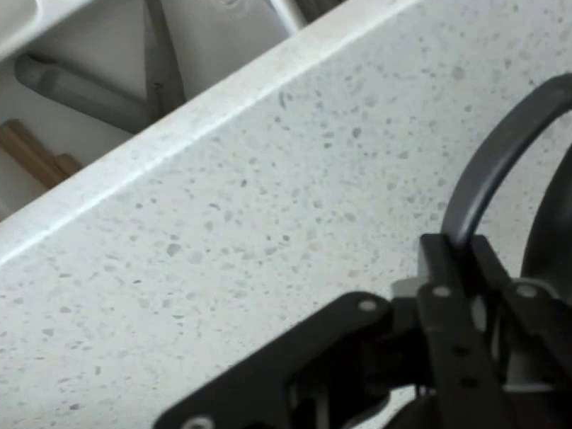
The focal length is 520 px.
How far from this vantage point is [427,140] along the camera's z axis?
0.605ft

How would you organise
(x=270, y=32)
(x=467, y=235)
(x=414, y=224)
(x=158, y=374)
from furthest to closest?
(x=270, y=32)
(x=158, y=374)
(x=414, y=224)
(x=467, y=235)

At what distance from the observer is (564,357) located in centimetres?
8.9

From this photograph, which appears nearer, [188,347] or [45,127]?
[188,347]

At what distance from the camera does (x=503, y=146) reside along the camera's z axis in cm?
14.3

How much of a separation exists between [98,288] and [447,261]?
12.6 centimetres

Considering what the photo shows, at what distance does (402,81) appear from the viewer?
17.1 cm

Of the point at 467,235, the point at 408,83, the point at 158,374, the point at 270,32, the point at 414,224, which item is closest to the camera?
the point at 467,235

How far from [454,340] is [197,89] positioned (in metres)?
0.242

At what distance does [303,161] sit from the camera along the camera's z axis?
0.182 metres

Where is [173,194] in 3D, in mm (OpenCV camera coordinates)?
(-37, -7, 182)

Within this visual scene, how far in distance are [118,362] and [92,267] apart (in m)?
0.047

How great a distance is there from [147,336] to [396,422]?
14.6 centimetres

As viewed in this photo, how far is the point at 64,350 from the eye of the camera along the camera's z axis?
21.0 centimetres

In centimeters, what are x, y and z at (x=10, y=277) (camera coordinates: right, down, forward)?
(-9.2, 2.1, 19.0)

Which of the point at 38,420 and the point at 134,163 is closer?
the point at 134,163

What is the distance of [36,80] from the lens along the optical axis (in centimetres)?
28.7

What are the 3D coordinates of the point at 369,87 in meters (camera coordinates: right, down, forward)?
(0.028, -0.042, 0.171)

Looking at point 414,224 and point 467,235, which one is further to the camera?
point 414,224

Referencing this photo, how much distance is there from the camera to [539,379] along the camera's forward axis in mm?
98

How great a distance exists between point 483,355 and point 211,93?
0.142 m

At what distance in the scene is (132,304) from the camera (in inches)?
8.00

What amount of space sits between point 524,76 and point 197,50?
18.1 centimetres
